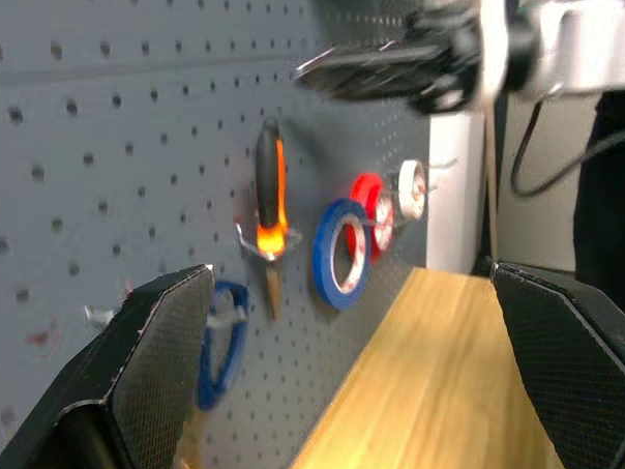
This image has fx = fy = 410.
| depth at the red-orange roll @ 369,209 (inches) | 18.9 |
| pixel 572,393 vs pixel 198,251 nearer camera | pixel 572,393 |
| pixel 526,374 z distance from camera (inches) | 3.5 |
